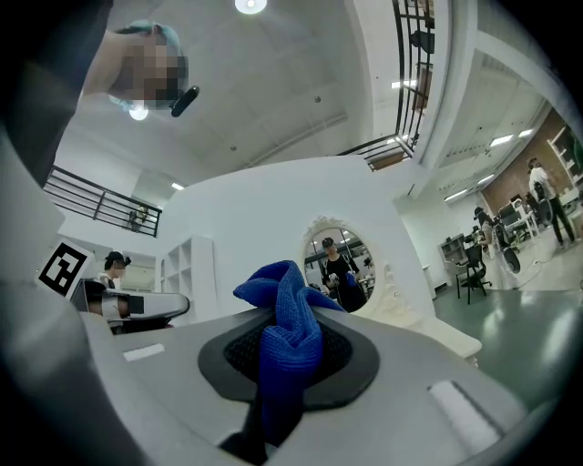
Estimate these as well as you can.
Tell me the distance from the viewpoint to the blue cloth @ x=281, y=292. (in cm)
8.9 centimeters
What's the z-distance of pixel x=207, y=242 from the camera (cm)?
135.6 centimeters
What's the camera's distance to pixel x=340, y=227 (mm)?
877 millimeters
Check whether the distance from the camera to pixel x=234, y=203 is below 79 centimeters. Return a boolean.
False
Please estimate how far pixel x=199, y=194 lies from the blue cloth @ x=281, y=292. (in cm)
246.1 centimeters
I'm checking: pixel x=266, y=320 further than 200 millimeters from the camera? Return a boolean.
False
